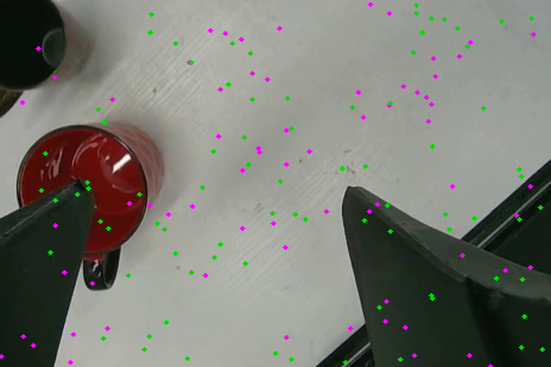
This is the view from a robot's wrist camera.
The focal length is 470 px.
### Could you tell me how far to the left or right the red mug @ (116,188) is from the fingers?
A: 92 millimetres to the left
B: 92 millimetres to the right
A

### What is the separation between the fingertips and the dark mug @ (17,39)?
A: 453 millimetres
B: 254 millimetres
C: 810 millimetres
B

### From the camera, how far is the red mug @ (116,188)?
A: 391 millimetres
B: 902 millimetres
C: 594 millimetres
A

